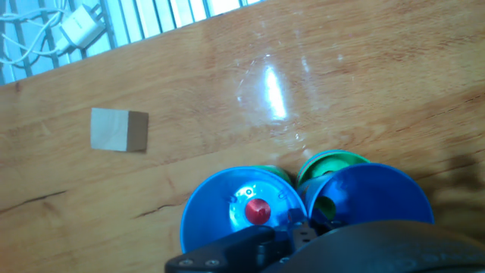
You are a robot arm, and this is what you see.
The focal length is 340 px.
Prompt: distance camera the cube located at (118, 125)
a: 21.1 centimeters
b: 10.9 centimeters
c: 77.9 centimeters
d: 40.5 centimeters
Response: d: 40.5 centimeters

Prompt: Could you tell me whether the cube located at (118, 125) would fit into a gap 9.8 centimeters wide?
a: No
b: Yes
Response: b: Yes

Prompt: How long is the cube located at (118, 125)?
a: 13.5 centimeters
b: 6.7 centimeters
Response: b: 6.7 centimeters

